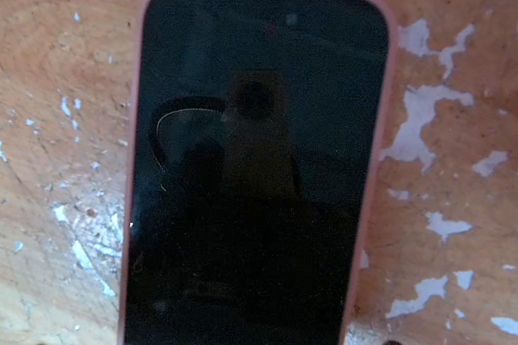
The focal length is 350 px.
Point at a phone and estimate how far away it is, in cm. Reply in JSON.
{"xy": [261, 91], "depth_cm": 10.5}
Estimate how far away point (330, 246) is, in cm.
11.0
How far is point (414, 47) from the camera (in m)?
0.107
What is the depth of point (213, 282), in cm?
11.6
